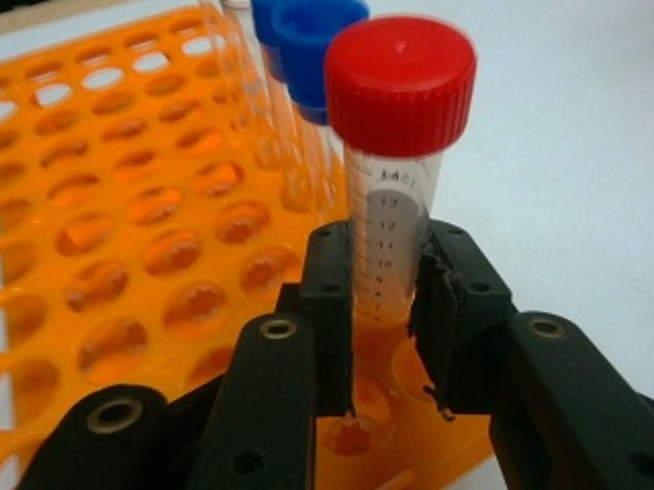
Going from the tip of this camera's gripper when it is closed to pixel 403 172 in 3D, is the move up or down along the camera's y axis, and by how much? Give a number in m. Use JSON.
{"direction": "up", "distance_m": 0.019}

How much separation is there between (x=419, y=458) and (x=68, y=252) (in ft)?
0.397

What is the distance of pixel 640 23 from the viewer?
0.278m

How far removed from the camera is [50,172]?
16.3cm

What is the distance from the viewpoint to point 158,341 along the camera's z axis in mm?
120

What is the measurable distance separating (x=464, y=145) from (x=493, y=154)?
0.015m

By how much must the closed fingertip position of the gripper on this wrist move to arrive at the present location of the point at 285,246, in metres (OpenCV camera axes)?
(-0.025, -0.007, 0.011)

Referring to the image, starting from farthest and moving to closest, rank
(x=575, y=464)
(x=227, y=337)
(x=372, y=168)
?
(x=227, y=337), (x=372, y=168), (x=575, y=464)

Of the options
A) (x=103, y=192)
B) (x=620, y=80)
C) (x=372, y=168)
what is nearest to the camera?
(x=372, y=168)

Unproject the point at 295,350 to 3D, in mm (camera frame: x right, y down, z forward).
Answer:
(-5, 16, 67)

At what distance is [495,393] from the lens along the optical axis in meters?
0.077

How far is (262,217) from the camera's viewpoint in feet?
0.468

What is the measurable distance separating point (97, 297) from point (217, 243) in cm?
3.7

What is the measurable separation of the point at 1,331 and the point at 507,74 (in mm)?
266

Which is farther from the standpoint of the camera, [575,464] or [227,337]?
[227,337]

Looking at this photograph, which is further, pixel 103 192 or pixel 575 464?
pixel 103 192

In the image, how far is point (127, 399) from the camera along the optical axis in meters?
0.062

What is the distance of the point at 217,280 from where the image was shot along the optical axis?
5.11 inches

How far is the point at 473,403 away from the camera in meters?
0.081

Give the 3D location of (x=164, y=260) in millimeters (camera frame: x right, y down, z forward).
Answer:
(-49, 5, 137)

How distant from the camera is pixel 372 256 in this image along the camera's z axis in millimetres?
85

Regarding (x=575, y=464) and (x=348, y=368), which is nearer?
(x=575, y=464)

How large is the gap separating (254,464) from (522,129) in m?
0.224

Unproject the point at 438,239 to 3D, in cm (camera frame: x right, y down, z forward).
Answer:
(2.3, -0.1, 9.0)

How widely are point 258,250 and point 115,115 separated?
0.320ft

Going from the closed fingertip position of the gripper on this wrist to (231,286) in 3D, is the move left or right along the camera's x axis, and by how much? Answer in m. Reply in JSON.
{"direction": "left", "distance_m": 0.041}

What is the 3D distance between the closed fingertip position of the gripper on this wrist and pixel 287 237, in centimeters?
3.0
